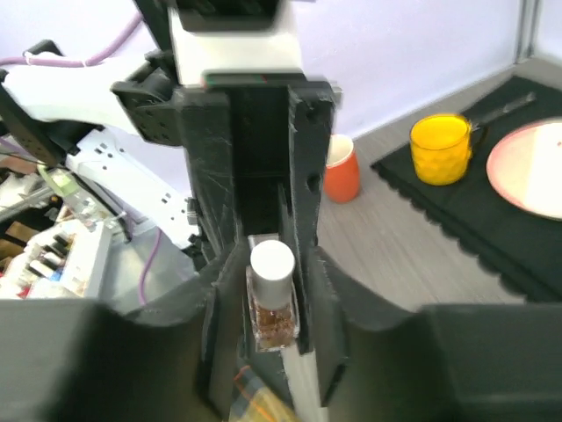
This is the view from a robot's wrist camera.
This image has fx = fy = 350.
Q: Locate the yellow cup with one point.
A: column 443, row 144
